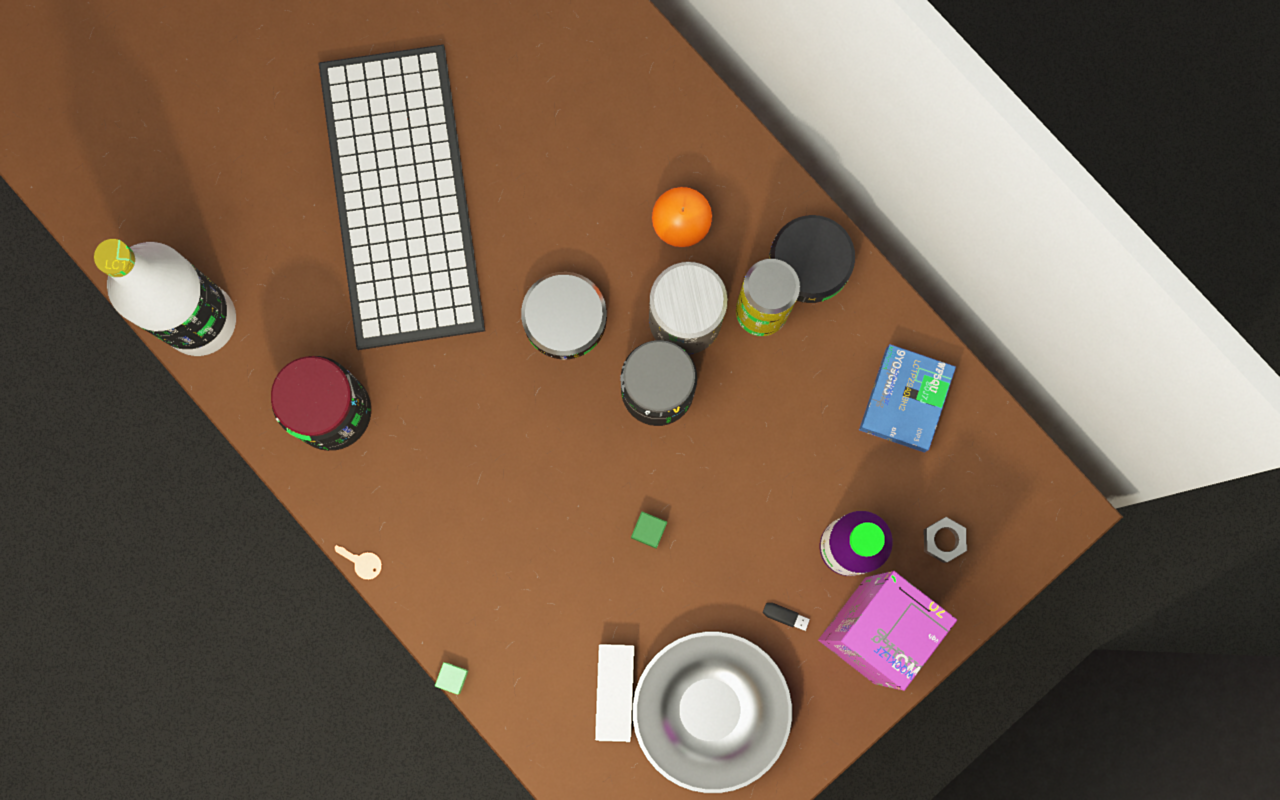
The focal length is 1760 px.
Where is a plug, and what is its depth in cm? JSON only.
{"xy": [785, 616], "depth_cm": 174.2}
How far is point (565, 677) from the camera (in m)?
1.741
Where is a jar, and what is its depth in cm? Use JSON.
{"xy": [320, 403], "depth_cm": 165.2}
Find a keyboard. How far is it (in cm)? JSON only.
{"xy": [401, 197], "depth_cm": 178.9}
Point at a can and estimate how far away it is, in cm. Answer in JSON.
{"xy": [767, 297], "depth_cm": 165.5}
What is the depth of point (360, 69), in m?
1.803
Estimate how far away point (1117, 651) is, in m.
2.267
